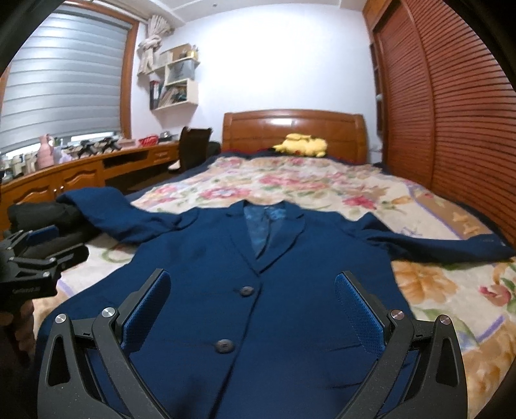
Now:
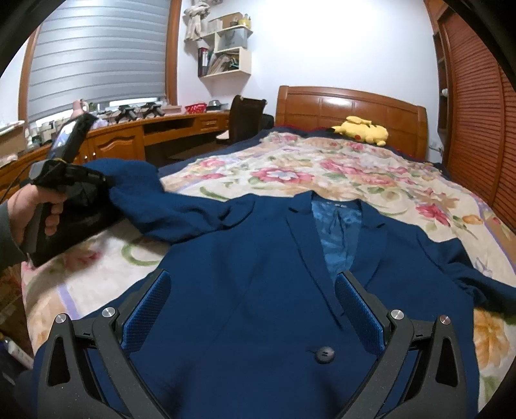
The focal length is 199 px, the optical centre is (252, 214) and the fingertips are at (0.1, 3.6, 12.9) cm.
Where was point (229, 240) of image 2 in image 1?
[180, 238]
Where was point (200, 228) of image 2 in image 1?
[159, 230]
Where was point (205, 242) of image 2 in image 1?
[163, 239]
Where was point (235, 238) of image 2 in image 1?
[184, 236]
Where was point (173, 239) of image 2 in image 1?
[141, 240]
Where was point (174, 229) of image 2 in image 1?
[141, 234]
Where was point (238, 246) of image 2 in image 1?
[187, 239]
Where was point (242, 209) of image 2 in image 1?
[190, 218]
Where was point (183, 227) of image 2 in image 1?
[147, 231]
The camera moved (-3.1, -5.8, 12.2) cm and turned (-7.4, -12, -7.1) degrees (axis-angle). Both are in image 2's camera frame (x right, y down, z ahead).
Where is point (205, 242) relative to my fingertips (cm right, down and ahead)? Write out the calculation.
Match in image 1: (163, 239)
Lens distortion: small
Without the rotation = (163, 239) rotated by (7.4, 12, 7.1) degrees = (209, 204)
Disparity in y = 204 - 242 = -38 px
Pixels from centre = 204 - 214 = -10 px
Depth = (focal length · move down - pixels from centre · move ahead) / disparity = (199 · (-5.8) - (-10) · 12.2) / (-38) = (-1154.2 - (-122)) / (-38) = -1032.2 / (-38) = 27.2 cm
Right of the camera ≈ -6.6 cm
Down from the camera ≈ 3.9 cm
From the fingertips = (right, down, depth) - fingertips = (-6.6, 3.9, 27.2) - (0.1, 3.6, 12.9) = (-6.7, 0.3, 14.3) cm
Would closing now pinch that exact spot? no
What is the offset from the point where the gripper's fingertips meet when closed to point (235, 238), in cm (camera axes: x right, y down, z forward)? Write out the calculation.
Match in image 1: (184, 236)
Lens distortion: small
Without the rotation = (184, 236) rotated by (7.4, 12, 7.1) degrees = (228, 204)
Disparity in y = 204 - 238 = -34 px
Pixels from centre = 204 - 214 = -10 px
Depth = (focal length · move down - pixels from centre · move ahead) / disparity = (199 · (-5.8) - (-10) · 12.2) / (-34) = (-1154.2 - (-122)) / (-34) = -1032.2 / (-34) = 30.4 cm
Right of the camera = (x - centre x) · depth / focal length = (235 - 252) · 30.4 / 199 = -2.6 cm
Down from the camera = (y - centre y) · depth / focal length = (238 - 214) · 30.4 / 199 = 3.7 cm
From the fingertips = (right, down, depth) - fingertips = (-2.6, 3.7, 30.4) - (0.1, 3.6, 12.9) = (-2.7, 0.1, 17.5) cm
Would closing now pinch that exact spot? no
